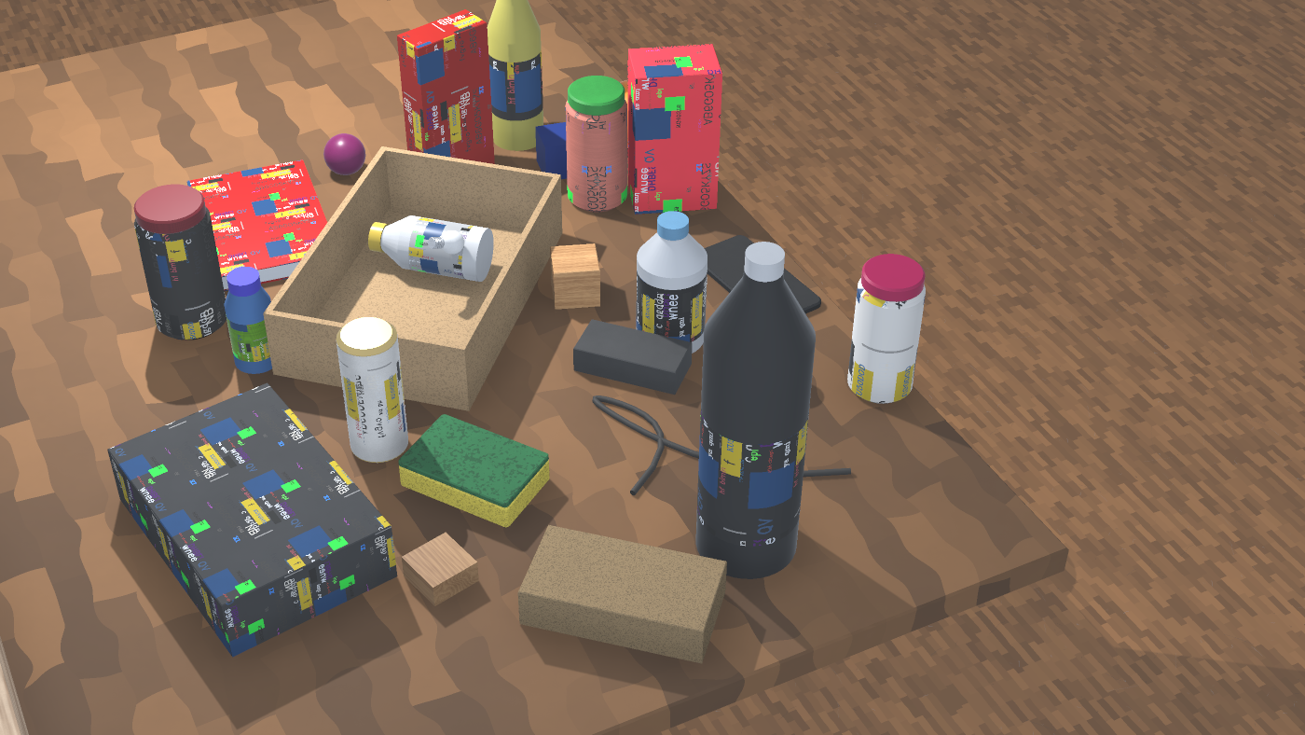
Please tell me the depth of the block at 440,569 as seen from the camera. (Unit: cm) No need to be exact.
146
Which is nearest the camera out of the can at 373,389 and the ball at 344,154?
can
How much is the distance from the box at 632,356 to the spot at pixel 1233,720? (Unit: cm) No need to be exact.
106
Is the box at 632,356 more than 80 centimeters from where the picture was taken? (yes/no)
yes
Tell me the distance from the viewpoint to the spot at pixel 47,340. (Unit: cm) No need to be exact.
172
